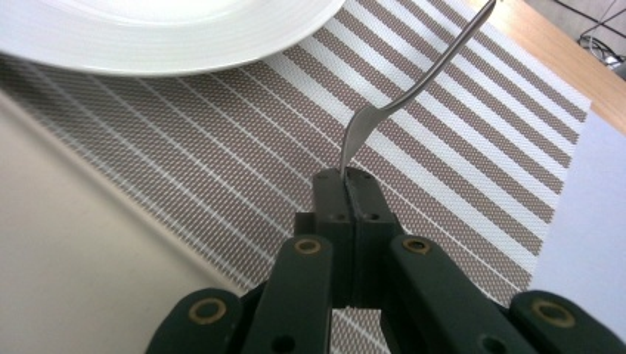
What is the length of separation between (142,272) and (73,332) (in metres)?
0.027

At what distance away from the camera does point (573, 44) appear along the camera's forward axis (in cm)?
26.1

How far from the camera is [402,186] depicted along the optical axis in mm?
164

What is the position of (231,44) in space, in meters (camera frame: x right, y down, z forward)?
(-0.032, -0.052, 0.127)

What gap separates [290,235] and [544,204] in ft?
0.506

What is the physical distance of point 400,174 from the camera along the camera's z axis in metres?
0.166

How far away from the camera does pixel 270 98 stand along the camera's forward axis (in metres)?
0.159

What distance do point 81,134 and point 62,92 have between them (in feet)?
0.071

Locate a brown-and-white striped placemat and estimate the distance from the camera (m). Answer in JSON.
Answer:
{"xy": [443, 148], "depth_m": 0.180}

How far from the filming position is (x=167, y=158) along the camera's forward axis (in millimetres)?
135

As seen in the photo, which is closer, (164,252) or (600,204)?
(164,252)

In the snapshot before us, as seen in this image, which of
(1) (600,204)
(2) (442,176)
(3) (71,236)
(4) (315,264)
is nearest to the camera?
(4) (315,264)

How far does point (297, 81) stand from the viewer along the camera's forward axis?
6.54 inches

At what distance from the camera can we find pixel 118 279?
116mm

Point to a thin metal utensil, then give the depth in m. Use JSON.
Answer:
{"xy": [415, 87], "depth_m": 0.182}

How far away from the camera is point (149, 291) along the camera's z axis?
0.117m

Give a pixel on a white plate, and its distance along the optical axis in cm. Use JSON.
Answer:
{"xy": [148, 37], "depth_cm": 12.4}

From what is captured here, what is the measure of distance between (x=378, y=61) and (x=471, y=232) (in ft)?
0.356

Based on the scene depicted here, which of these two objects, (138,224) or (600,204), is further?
(600,204)

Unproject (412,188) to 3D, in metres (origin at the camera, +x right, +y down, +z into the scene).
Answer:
(0.052, 0.006, 0.165)
